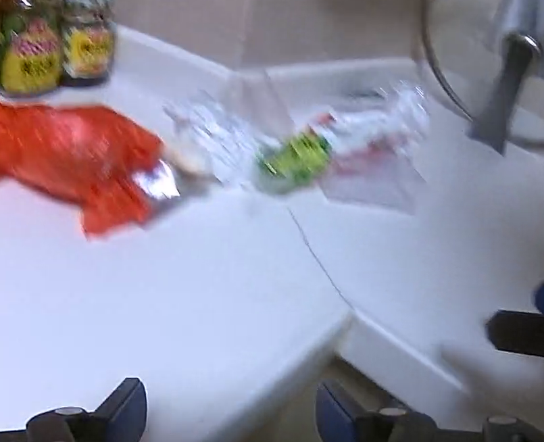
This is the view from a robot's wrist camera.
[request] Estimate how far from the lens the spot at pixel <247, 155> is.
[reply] About 39.1 cm from the camera.
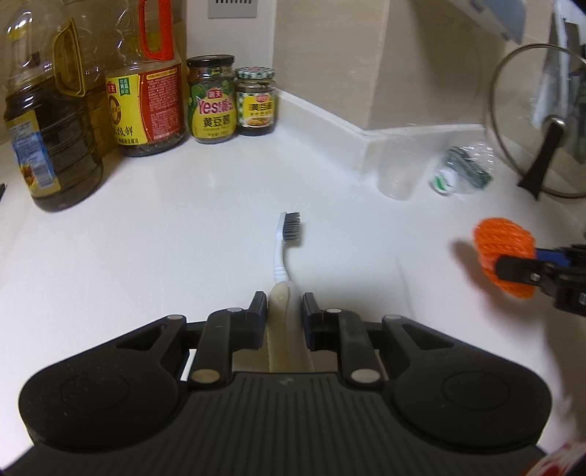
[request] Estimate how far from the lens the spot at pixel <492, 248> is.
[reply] About 16.0 cm from the camera.
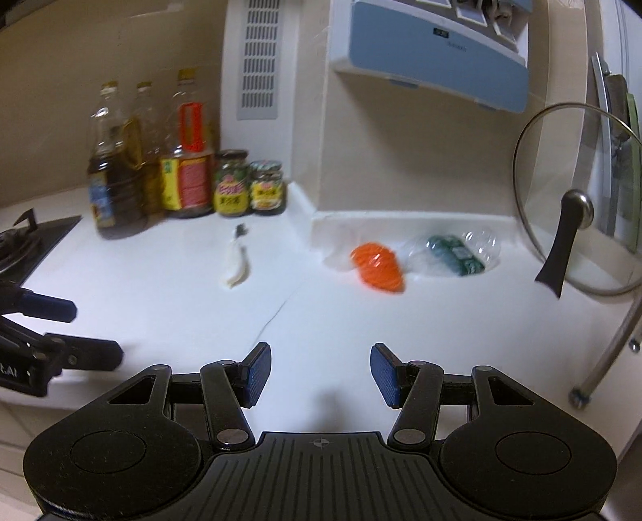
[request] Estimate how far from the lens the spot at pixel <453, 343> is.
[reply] About 28.8 cm from the camera.
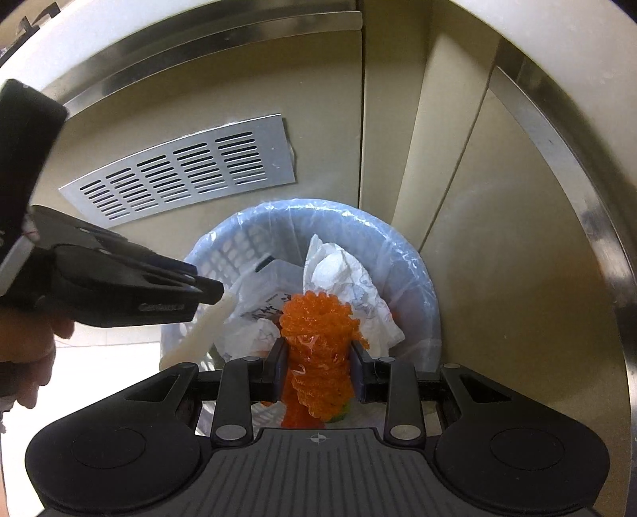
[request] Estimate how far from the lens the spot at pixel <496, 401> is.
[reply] About 6.5 cm from the camera.
